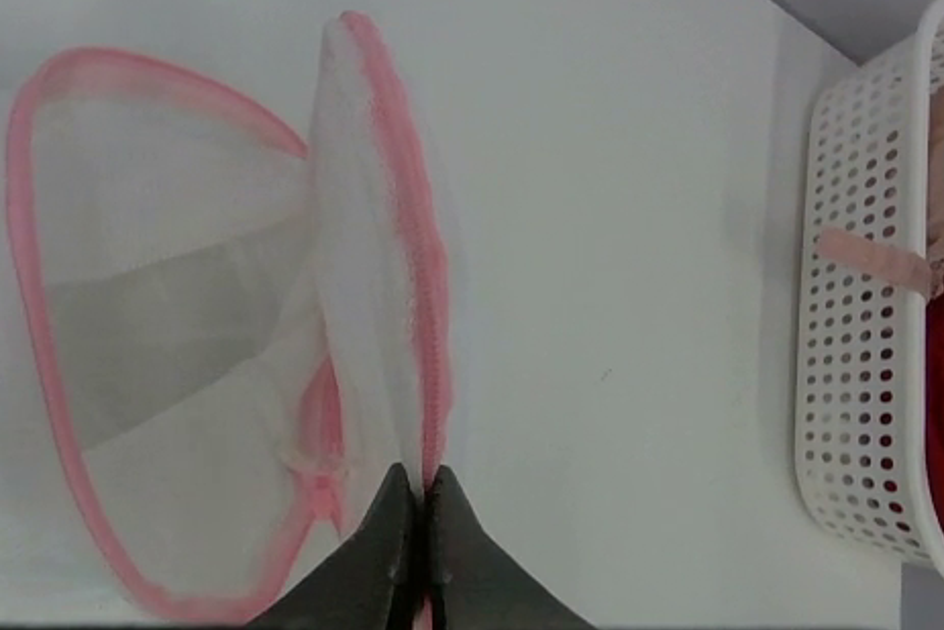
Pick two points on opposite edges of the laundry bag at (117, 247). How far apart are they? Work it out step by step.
Physical span: about 18.6 cm
Edge pixels: (117, 51), (117, 578)
Span in the image = 578 - 51 = 527 px
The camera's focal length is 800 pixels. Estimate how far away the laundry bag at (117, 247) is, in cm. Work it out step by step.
Distance = focal length * physical span / span in the image = 800 * 18.6 / 527 = 28.2 cm
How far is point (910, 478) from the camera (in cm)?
39.5
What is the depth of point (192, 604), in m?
0.279
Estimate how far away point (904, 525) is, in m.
0.416
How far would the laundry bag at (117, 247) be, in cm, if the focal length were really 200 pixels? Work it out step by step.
Distance = focal length * physical span / span in the image = 200 * 18.6 / 527 = 7.1 cm
